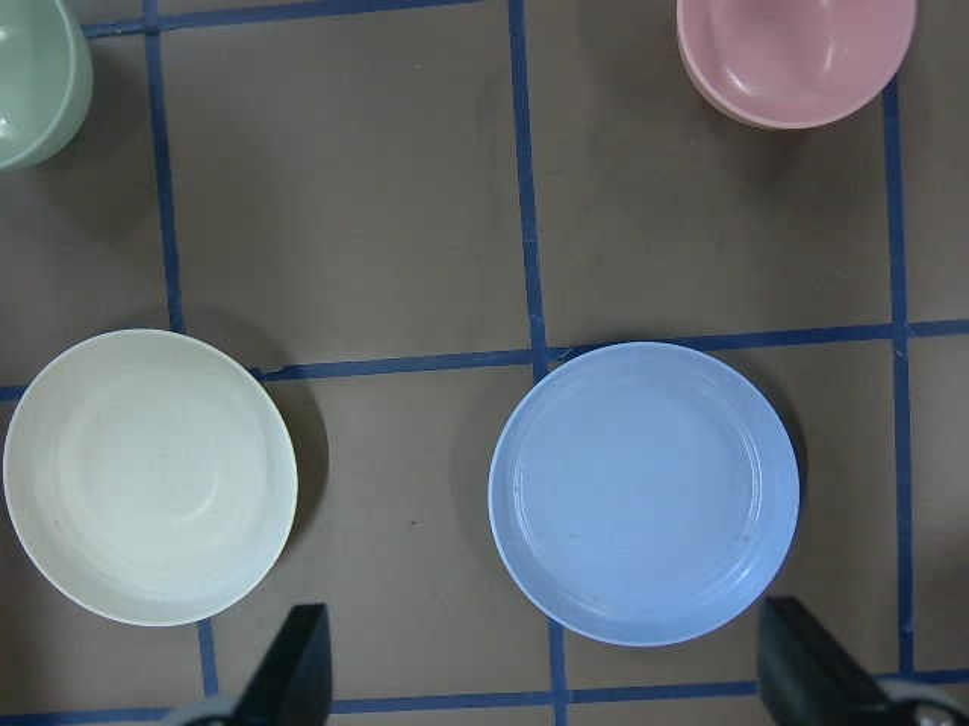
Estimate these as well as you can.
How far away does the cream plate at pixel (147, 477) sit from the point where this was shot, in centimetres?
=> approx. 48.4 centimetres
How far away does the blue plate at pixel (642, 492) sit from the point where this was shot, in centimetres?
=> approx. 47.4 centimetres
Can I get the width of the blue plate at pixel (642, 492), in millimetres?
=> approx. 200 millimetres
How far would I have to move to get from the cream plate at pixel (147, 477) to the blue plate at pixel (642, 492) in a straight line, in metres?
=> approx. 0.338 metres
